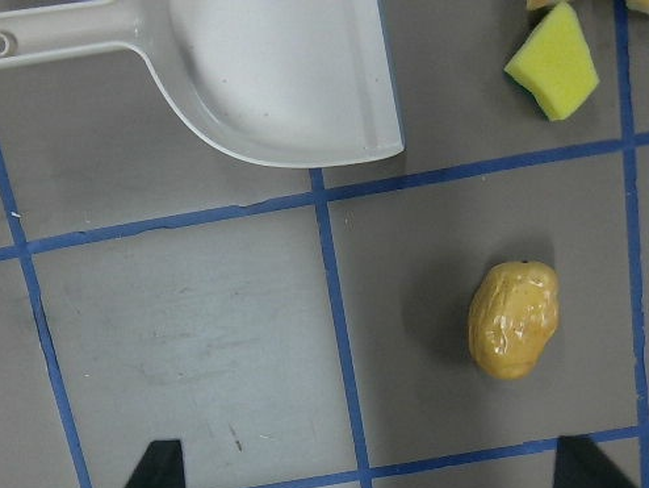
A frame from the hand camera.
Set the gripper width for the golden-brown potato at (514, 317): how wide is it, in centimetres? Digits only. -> 6.5
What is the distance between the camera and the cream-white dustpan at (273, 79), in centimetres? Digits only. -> 44.1
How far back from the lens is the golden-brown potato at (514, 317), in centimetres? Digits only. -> 44.2
